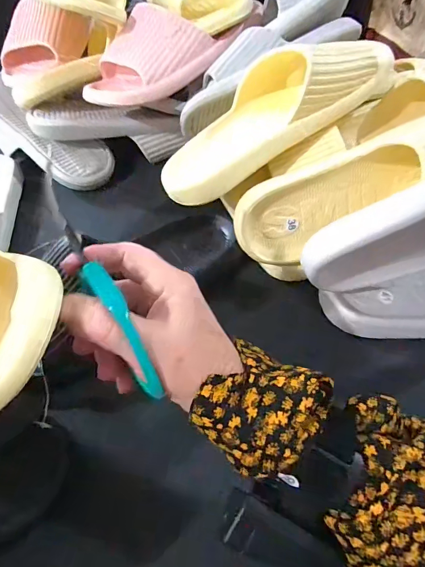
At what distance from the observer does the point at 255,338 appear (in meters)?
0.379

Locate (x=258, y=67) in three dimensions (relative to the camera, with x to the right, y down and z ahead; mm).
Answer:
(43, -205, 365)

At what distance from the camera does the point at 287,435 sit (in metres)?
0.199

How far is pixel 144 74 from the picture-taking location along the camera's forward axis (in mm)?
421

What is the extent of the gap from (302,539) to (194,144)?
340mm

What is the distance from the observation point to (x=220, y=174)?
346 millimetres

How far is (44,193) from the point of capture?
0.518 m

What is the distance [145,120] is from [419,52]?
47.6 cm

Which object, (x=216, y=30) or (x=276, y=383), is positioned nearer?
(x=276, y=383)

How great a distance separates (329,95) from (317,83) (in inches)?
0.80

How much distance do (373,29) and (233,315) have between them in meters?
0.689

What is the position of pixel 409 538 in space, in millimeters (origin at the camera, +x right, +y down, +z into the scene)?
(100, 130, 196)

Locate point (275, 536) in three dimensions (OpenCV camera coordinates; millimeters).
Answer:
(42, 167, 253)

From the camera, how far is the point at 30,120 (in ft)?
1.606

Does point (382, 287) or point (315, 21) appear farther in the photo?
point (315, 21)

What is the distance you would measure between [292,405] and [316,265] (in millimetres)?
133

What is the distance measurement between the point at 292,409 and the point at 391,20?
0.763 m

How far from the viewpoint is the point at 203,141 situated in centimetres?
38.0

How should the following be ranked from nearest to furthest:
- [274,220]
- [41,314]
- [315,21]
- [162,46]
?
[41,314], [274,220], [162,46], [315,21]

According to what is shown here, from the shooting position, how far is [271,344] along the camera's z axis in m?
0.374

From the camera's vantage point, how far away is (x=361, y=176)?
1.117 ft

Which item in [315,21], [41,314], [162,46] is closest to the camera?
[41,314]

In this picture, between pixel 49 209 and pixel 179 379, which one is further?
pixel 49 209
